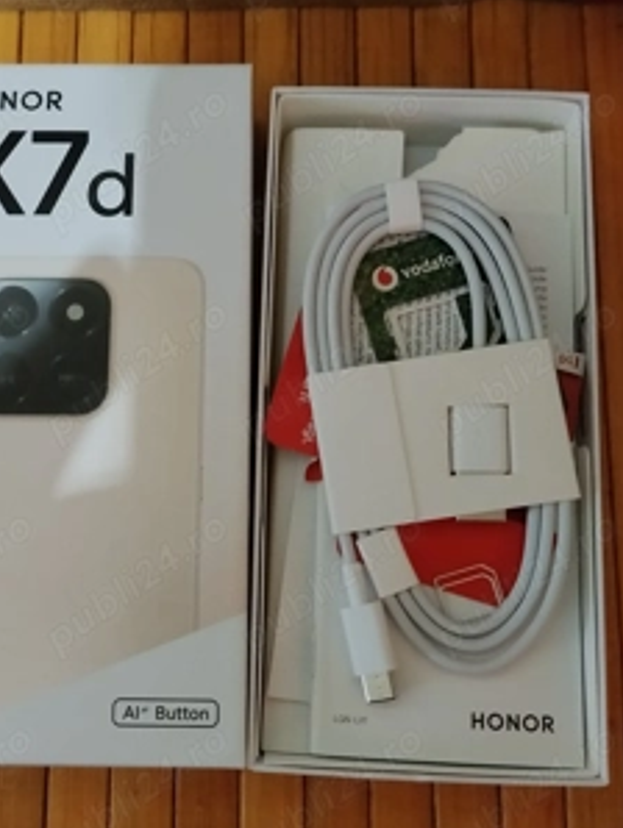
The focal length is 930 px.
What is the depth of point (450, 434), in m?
0.241
